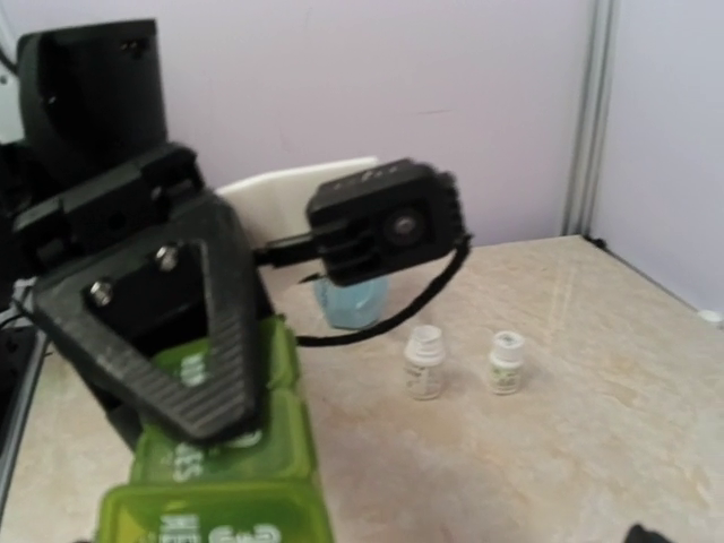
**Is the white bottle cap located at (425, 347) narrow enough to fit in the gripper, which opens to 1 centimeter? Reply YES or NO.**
NO

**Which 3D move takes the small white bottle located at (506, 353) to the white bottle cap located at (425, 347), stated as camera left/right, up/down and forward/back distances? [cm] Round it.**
Left: 7 centimeters / up: 1 centimeter / back: 1 centimeter

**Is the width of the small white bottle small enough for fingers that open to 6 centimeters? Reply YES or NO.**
YES

